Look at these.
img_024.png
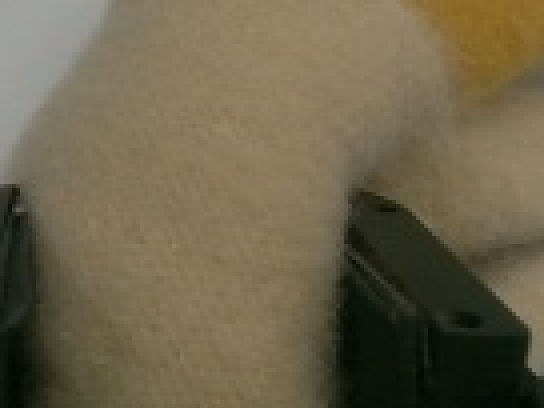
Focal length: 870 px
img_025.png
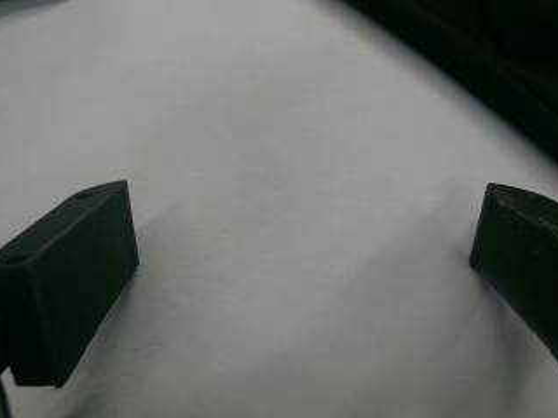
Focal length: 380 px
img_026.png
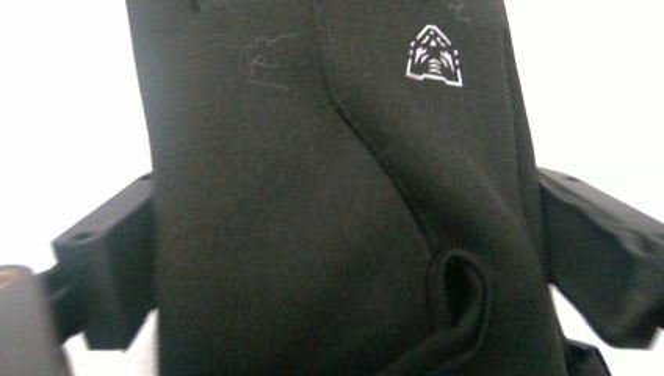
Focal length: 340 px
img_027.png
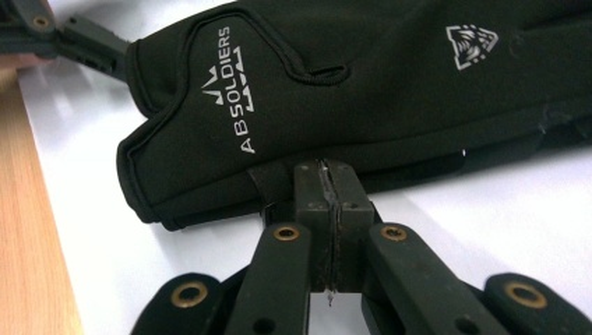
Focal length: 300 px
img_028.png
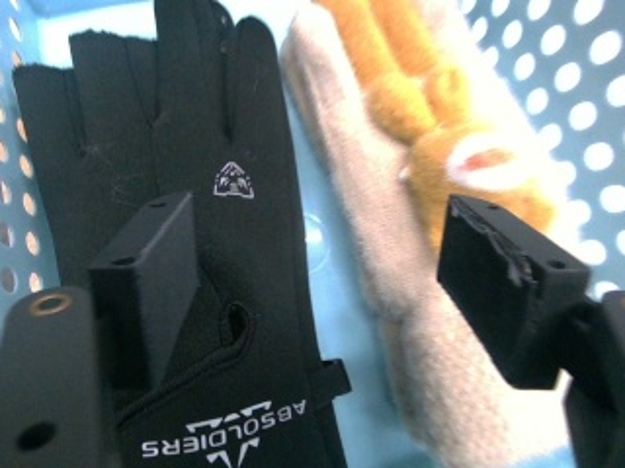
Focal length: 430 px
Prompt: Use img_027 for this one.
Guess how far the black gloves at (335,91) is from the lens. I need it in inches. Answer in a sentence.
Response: The depth of the black gloves at (335,91) is 4.5 inches.

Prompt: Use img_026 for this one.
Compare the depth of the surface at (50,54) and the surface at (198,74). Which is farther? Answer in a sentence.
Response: Checking the surface at (50,54) against the surface at (198,74), the farther from the camera turns out to be the surface at (50,54).

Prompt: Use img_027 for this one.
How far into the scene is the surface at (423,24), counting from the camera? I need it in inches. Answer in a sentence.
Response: Measured from the camera, the surface at (423,24) is 4.5 inches away.

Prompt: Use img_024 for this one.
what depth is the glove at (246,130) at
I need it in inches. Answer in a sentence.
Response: The glove at (246,130) has a depth from the camera of 3.6 inches.

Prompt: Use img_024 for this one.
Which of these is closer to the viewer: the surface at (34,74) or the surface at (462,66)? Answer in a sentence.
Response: In the comparison between the surface at (34,74) and the surface at (462,66), the closer to the camera is the surface at (462,66).

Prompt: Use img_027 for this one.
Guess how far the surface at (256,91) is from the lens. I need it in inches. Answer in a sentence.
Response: The distance from the camera to the surface at (256,91) is 4.6 inches.

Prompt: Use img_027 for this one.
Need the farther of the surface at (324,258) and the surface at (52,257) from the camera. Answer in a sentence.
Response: Comparing how far the surface at (324,258) and the surface at (52,257) are from the camera, the farther is the surface at (52,257).

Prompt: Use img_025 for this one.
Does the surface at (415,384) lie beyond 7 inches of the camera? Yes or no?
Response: No

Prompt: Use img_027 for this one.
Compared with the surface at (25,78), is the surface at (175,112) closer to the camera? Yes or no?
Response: Yes

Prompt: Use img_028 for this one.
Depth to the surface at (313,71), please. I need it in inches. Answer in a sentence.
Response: Relative to the camera, the surface at (313,71) sits at a depth of 6.6 inches.

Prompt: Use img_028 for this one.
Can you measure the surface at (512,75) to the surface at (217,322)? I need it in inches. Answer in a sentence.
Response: The direct distance between the surface at (512,75) and the surface at (217,322) works out to 5.8 inches.

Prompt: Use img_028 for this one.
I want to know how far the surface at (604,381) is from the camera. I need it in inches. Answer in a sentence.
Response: From where the picture was taken, the surface at (604,381) is about 2.5 inches away.

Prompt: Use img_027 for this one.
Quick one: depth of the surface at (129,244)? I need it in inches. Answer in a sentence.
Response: The photo places the surface at (129,244) at a depth of 5.6 inches.

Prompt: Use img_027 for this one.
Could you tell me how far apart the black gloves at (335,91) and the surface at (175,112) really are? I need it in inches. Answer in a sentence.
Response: The black gloves at (335,91) and the surface at (175,112) are 2.6 inches apart.

